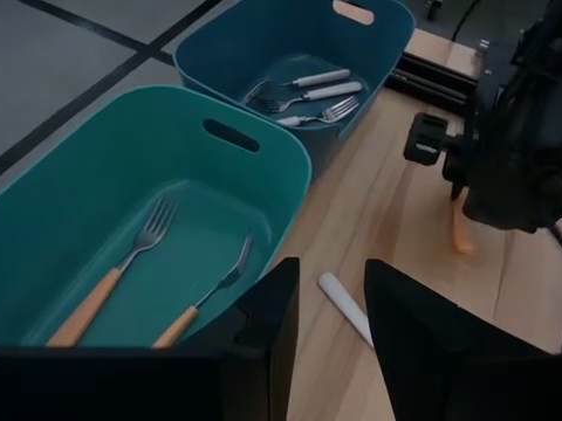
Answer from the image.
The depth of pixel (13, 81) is 67.8 in.
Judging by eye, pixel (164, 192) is 16.4 in from the camera.
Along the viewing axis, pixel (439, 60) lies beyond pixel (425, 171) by 5.1 in.
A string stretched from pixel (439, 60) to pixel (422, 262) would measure 14.9 in.
